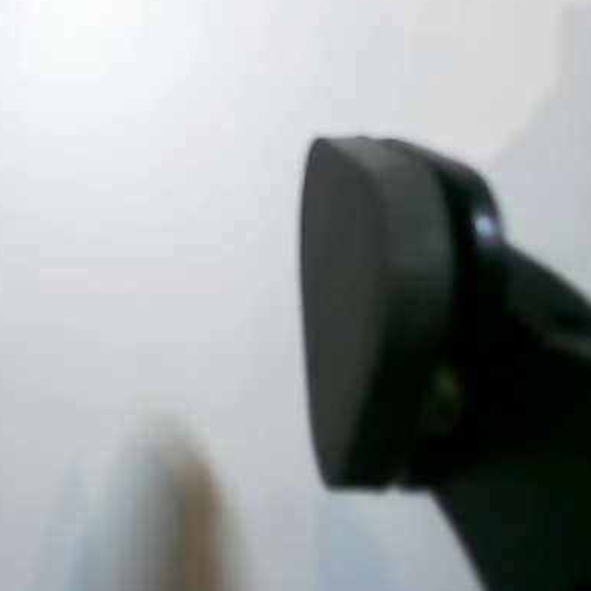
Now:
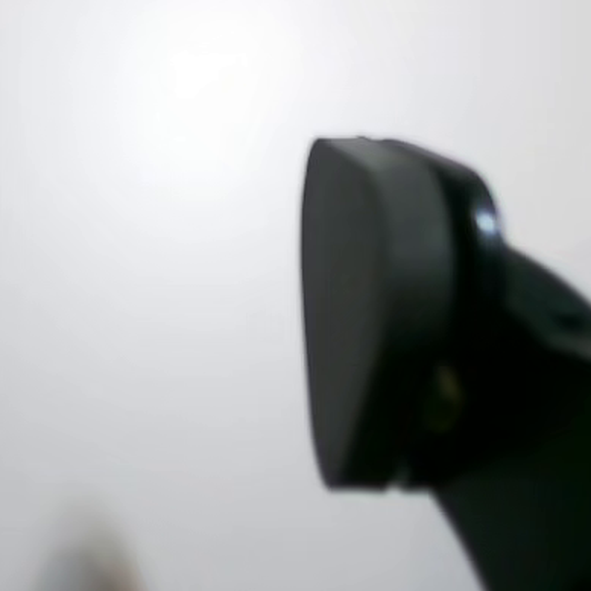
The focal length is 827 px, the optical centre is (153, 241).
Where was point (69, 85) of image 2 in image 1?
out of view
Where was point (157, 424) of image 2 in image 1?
out of view
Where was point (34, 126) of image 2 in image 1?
out of view
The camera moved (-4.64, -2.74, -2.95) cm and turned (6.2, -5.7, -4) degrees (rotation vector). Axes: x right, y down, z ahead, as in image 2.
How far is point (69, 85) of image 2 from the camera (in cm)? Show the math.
Same point in image 1: out of view, so can't triangulate
Depth by eye: about 22.6 cm
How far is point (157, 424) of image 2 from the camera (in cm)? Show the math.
Same point in image 1: out of view, so can't triangulate
Depth by eye: about 19.7 cm
